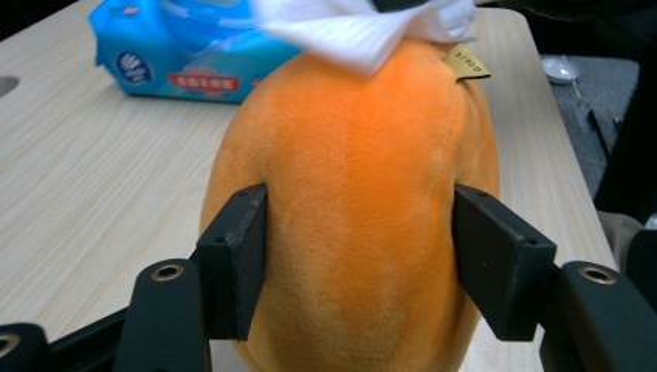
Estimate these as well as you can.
Operator: i need the depth for pixel (306,306)
(a) 0.04 meters (b) 0.08 meters (c) 0.02 meters (d) 0.01 meters
Robot: (b)
Operator: Does pixel (507,163) lie farther from the camera than pixel (501,234)?
(a) No (b) Yes
Robot: (b)
Operator: the depth at pixel (591,241)?
(a) 0.32 meters (b) 0.19 meters (c) 0.11 meters
Robot: (b)
Operator: Out of pixel (574,126) and pixel (326,33), which one is the farther away?
(a) pixel (574,126) (b) pixel (326,33)
Robot: (a)
Operator: What's the camera depth reading for pixel (389,134)?
(a) 0.04 meters (b) 0.08 meters
Robot: (b)
